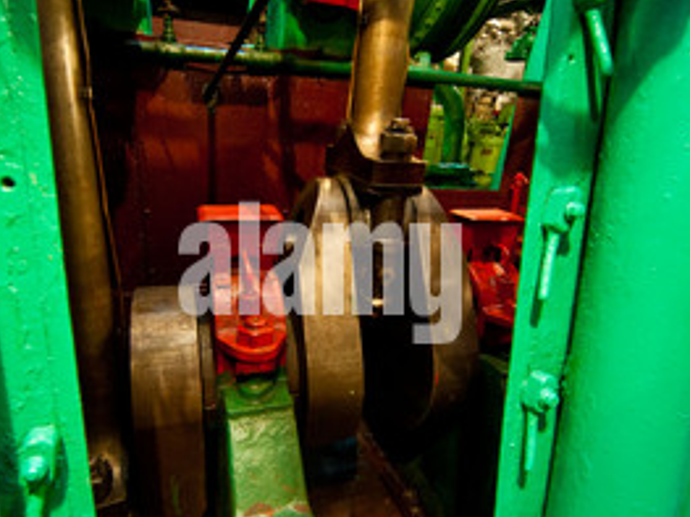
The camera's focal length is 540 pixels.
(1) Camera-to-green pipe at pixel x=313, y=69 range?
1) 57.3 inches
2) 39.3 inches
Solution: 1
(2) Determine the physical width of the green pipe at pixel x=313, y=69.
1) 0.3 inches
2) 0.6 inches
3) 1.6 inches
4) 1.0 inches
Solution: 3
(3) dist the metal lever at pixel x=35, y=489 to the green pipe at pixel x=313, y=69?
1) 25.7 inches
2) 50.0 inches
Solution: 2
